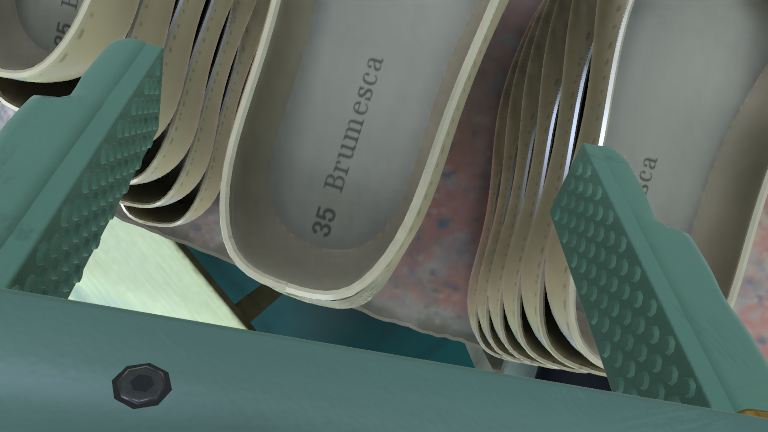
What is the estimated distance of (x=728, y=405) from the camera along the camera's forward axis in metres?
0.095

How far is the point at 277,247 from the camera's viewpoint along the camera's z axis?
0.210 metres

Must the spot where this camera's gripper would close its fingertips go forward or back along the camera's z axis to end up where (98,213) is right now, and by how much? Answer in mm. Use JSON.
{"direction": "back", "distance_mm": 39}

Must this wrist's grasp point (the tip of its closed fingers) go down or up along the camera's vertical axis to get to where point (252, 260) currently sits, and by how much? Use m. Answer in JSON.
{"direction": "down", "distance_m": 0.030}

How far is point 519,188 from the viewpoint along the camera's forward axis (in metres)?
0.327

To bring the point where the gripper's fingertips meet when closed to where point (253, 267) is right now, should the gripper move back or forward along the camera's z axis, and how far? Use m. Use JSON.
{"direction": "forward", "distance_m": 0.025}

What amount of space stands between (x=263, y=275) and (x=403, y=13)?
0.096m

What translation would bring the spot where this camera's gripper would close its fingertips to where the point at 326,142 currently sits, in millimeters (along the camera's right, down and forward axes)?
(-16, -5, 65)

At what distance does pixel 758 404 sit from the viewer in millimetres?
95

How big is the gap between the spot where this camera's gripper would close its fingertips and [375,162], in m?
0.065

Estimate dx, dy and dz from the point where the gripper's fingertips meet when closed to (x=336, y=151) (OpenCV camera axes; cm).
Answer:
(-1.2, -0.3, 6.5)

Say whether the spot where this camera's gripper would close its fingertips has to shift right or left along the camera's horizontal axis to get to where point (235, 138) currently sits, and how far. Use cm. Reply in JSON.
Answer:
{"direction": "left", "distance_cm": 3.6}

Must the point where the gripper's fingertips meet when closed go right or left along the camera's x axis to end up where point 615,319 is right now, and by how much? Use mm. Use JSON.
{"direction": "right", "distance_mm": 44}

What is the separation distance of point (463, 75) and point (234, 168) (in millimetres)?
69

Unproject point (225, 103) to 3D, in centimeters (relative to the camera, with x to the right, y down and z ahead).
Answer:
(-9.1, -6.4, 39.4)

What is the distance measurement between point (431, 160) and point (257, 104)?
5.8 centimetres

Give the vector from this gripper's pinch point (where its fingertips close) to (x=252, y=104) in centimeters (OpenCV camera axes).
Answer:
(-3.6, -1.5, 4.7)

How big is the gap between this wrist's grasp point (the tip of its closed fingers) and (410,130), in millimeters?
66

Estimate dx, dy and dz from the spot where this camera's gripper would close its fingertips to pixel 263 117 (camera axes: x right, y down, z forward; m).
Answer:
(-0.034, -0.012, 0.058)

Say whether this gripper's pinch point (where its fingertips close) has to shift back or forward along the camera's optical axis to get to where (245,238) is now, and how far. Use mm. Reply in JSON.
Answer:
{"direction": "forward", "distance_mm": 46}
